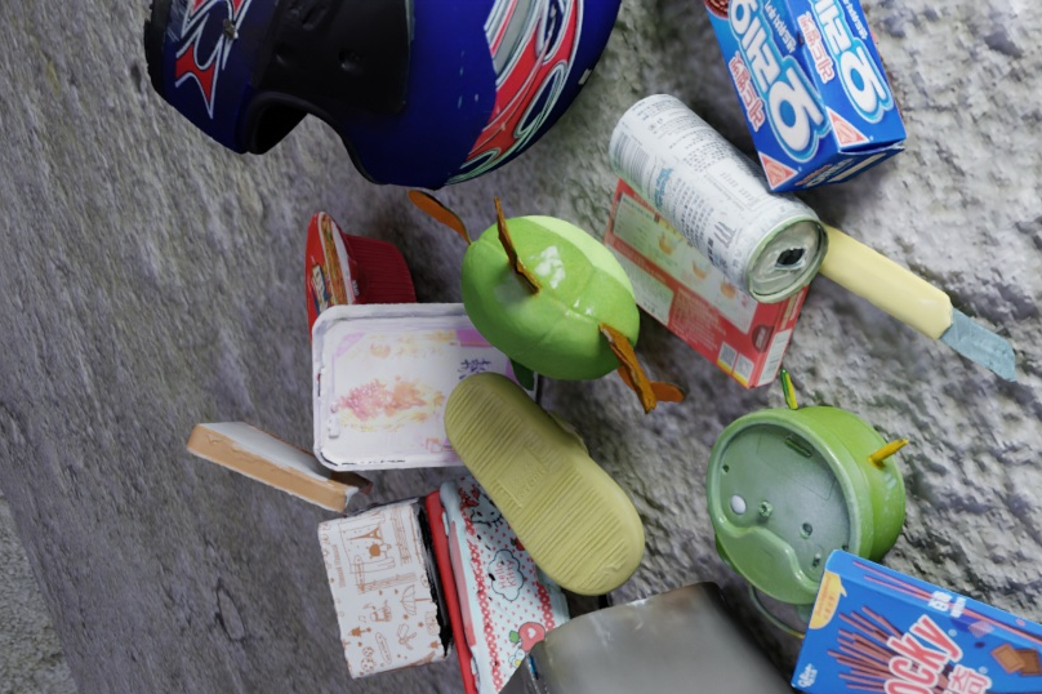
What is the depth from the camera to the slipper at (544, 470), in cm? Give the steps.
Opposite edges: (454, 386), (625, 581)
Physical size parallel to the image plane ≈ 19.2 cm
Apparent size = √((625 − 454)² + (581 − 386)²) = 259 px
Focal length ≈ 1180 px
Distance from the camera = focal length × physical size / apparent size = 1180 × 19.2 / 259 = 87.5 cm
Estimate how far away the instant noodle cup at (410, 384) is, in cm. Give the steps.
Opposite edges: (311, 378), (516, 378)
Physical size parallel to the image plane ≈ 15.9 cm
Apparent size = 516 − 311 = 205 px
Distance from the camera = focal length × physical size / apparent size = 1180 × 15.9 / 205 = 91.5 cm
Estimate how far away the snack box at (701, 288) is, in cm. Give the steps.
Opposite edges: (603, 234), (788, 346)
Physical size parallel to the image plane ≈ 13.6 cm
Apparent size = √((788 − 603)² + (346 − 234)²) = 216 px
Distance from the camera = focal length × physical size / apparent size = 1180 × 13.6 / 216 = 74.3 cm
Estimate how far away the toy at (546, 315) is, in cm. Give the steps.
Opposite edges: (409, 191), (683, 398)
Physical size parallel to the image plane ≈ 22.3 cm
Apparent size = √((683 − 409)² + (398 − 191)²) = 343 px
Distance from the camera = focal length × physical size / apparent size = 1180 × 22.3 / 343 = 76.7 cm
